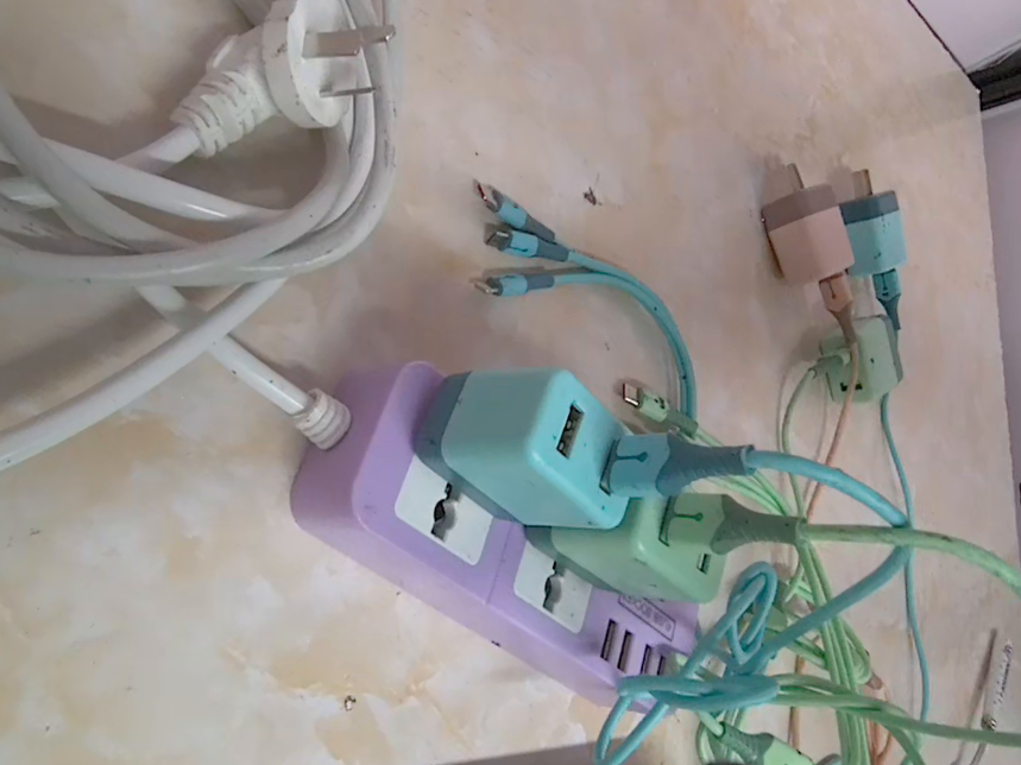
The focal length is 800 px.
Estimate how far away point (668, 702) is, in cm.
26.3
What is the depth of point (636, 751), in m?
0.32
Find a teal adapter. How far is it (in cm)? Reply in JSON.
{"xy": [522, 435], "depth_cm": 18.9}
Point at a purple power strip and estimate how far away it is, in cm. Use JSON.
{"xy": [371, 499], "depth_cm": 20.8}
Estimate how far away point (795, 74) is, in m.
0.49
